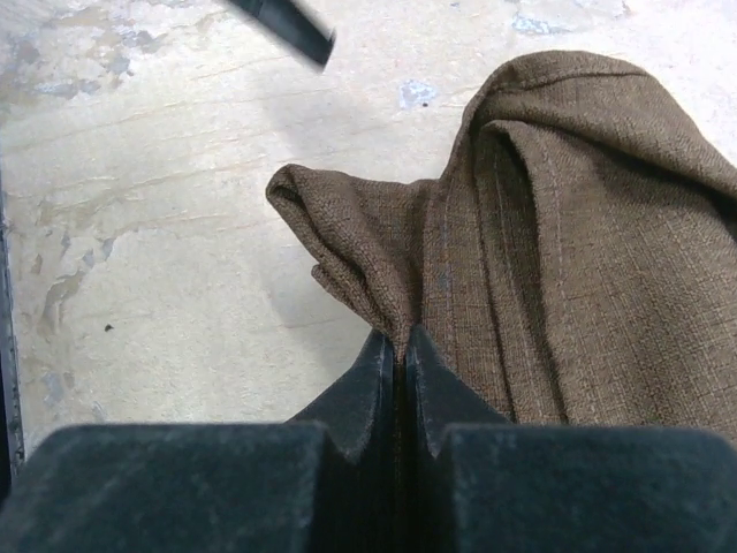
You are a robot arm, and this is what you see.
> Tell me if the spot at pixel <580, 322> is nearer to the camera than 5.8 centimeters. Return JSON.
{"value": false}
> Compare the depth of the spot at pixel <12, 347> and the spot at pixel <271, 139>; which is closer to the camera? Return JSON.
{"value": "spot at pixel <12, 347>"}
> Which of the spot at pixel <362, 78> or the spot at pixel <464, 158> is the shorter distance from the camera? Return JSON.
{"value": "spot at pixel <464, 158>"}
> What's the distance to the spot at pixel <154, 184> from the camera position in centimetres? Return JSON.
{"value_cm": 21.5}
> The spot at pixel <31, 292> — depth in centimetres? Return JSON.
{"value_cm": 19.7}
